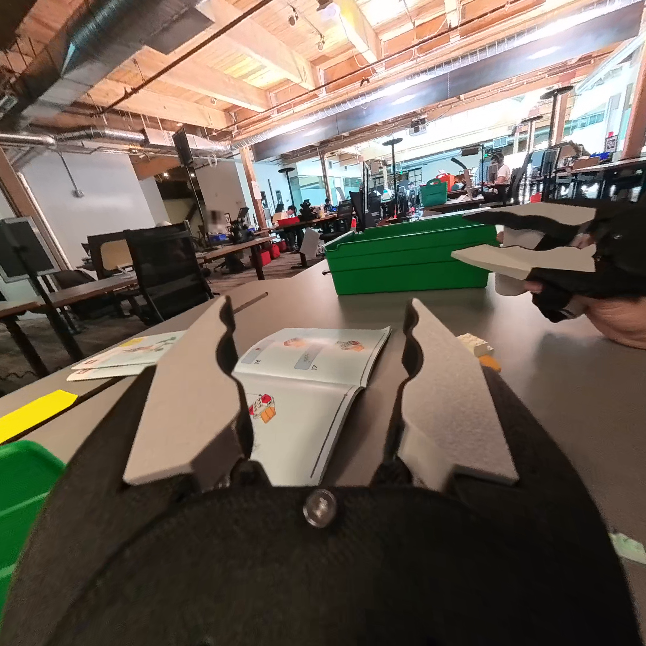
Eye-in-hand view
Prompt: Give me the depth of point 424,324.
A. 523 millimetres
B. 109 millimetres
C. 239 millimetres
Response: B

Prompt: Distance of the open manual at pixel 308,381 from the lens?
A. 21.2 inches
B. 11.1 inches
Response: B

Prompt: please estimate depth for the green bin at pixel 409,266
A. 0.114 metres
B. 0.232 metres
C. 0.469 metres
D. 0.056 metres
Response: C

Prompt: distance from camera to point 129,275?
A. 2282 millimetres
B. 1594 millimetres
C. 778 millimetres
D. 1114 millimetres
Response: A

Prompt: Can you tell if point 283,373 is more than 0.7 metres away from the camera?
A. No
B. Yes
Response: A

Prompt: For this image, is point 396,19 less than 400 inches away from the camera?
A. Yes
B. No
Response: A

